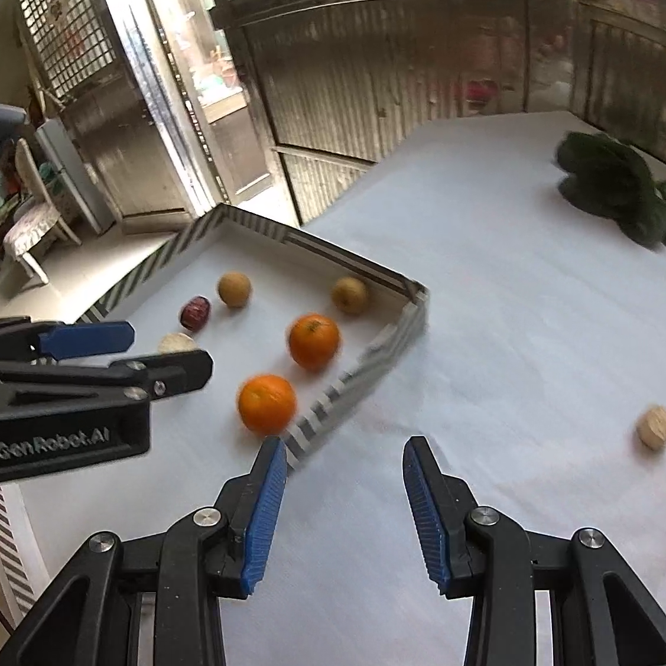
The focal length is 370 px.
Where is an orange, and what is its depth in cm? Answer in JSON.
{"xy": [265, 398], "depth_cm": 18.9}
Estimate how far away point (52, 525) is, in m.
0.187
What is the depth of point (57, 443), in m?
0.073
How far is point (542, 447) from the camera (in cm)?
17.2
